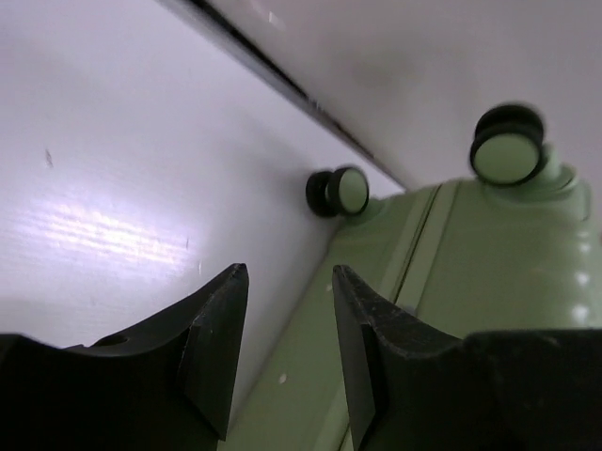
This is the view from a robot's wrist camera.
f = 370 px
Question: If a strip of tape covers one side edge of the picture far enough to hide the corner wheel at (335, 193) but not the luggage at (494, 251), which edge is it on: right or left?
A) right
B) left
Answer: B

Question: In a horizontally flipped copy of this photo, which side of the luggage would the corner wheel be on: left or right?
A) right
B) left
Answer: A

